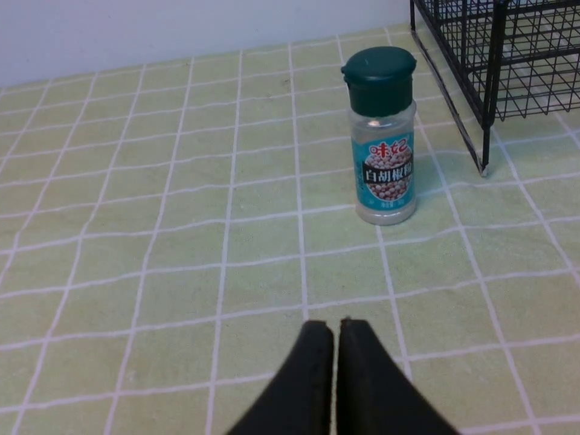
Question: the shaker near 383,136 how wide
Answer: roughly 3.5cm

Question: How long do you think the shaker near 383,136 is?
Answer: Roughly 10.6cm.

